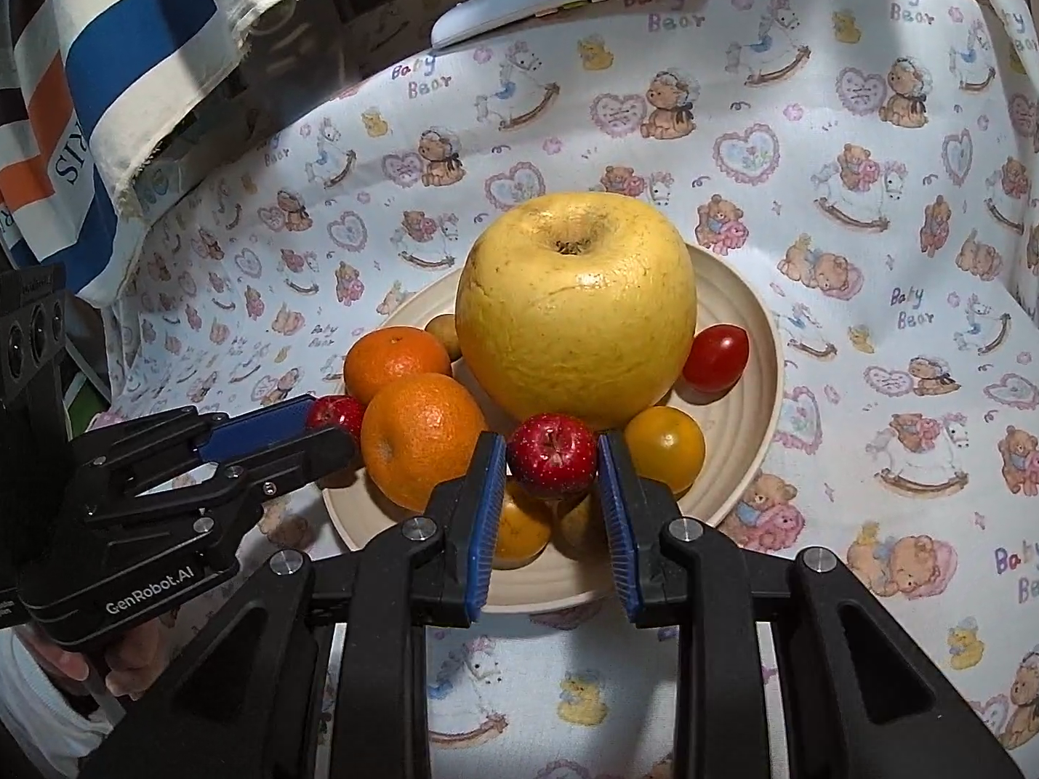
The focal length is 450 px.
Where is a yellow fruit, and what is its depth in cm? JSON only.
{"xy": [577, 289], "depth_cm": 12.5}
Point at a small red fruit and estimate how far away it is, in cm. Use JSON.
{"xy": [552, 447], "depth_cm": 12.2}
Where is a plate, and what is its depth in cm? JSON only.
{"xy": [739, 424], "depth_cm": 14.5}
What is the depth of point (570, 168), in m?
0.234
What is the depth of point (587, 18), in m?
0.175
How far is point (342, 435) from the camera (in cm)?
14.9
